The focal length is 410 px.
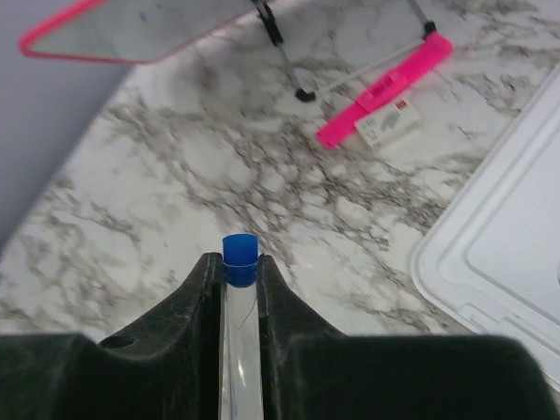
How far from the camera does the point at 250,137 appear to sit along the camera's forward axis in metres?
0.464

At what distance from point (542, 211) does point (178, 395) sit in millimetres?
351

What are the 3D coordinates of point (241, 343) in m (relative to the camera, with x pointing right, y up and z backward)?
(-0.014, -0.049, -0.150)

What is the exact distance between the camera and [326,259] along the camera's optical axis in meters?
0.387

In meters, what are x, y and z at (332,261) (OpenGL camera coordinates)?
(0.048, -0.048, -0.384)

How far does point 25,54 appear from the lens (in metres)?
0.246

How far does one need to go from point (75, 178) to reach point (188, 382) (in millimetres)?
536

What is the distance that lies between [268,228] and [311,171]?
74 millimetres

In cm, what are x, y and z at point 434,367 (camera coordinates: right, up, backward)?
(1.2, -1.3, -3.3)

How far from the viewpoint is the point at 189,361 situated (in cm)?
6.9

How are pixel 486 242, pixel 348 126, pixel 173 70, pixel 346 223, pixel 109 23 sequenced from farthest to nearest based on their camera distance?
pixel 173 70 > pixel 348 126 > pixel 346 223 > pixel 486 242 > pixel 109 23

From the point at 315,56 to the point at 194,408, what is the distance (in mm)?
458

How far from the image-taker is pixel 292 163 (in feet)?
1.425

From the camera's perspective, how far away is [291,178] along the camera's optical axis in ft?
1.404

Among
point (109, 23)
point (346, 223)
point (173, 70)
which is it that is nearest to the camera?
point (109, 23)

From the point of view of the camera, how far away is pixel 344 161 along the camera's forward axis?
416 mm

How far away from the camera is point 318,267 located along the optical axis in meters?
0.386

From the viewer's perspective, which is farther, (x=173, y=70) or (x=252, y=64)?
(x=173, y=70)

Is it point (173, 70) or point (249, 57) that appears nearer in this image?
point (249, 57)

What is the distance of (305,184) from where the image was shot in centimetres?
42.0

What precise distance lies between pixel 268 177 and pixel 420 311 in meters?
0.199

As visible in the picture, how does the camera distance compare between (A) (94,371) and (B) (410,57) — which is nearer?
(A) (94,371)

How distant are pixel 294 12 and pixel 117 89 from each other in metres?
0.268
